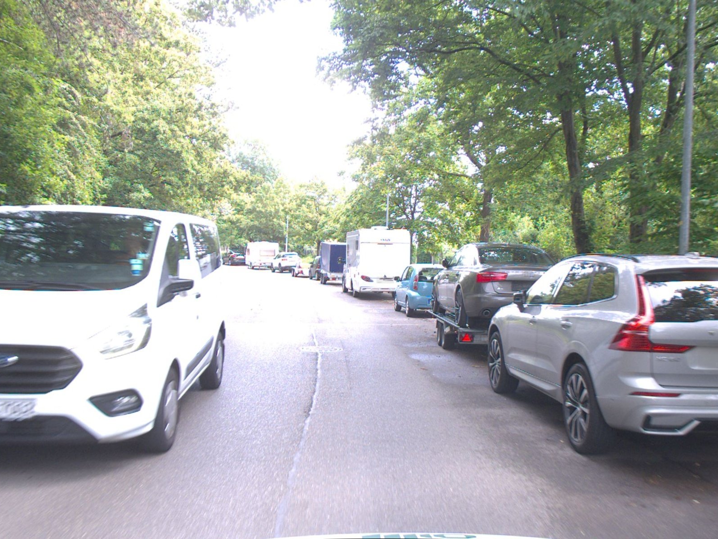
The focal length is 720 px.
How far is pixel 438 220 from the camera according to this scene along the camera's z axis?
131 ft

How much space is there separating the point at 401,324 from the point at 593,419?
12.5 metres

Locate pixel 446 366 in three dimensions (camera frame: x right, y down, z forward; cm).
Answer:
(135, 143, 1118)

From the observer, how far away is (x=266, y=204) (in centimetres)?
7776

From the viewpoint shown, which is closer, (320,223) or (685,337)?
(685,337)

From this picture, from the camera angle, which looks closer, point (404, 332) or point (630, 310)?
point (630, 310)

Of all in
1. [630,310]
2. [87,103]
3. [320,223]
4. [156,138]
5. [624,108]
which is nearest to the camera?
[630,310]

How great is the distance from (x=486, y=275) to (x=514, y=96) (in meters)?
5.27

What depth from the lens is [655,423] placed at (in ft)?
17.5

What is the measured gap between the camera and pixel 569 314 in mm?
6675

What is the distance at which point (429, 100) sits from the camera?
19.1 m

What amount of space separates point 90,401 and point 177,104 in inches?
794

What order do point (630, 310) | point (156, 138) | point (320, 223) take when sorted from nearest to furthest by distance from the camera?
point (630, 310), point (156, 138), point (320, 223)

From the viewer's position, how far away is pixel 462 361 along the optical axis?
1172 cm

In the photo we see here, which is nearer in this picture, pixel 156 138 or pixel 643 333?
pixel 643 333

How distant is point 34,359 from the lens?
18.0 feet

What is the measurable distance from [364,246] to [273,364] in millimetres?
19265

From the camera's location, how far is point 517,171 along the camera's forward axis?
1860 centimetres

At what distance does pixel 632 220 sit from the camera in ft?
34.4

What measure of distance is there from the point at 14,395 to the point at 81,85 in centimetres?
1507

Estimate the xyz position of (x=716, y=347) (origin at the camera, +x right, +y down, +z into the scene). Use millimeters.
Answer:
(2626, 545, 5246)

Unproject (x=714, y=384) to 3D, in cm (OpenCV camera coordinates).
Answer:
(264, 81, 531)

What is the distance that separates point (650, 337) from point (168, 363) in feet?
12.5
